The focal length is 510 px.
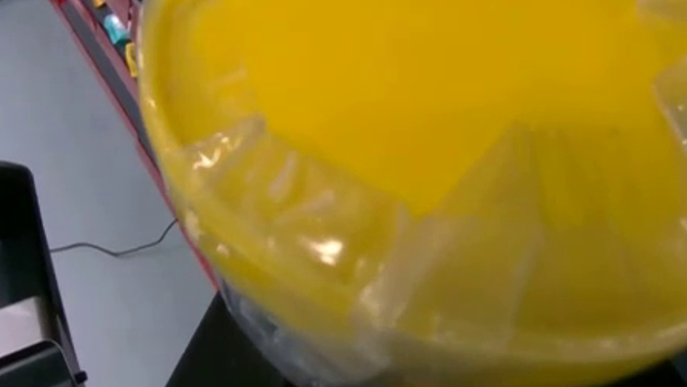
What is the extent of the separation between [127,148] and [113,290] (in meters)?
0.525

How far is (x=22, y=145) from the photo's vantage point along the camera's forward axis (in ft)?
5.870

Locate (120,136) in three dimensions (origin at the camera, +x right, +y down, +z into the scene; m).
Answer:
(-0.754, -0.193, 1.730)

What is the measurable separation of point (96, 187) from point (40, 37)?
1.042 m

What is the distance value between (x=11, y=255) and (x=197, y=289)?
874 millimetres

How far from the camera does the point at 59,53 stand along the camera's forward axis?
6.938 feet

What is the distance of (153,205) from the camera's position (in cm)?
150.7

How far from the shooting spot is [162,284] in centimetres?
135.1

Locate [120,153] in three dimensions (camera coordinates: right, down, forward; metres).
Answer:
(-0.731, -0.131, 1.681)

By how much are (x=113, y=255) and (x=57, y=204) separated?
1.031 feet

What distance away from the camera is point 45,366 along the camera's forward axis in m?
0.425

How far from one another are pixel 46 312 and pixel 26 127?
5.569 feet

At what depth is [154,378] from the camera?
3.959 feet

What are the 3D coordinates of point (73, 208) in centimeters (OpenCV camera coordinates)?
(-82.5, 4.7, 156.6)

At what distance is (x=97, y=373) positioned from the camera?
1.234 metres

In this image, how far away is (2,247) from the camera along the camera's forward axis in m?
0.481

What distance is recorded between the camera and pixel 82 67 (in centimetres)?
202.6
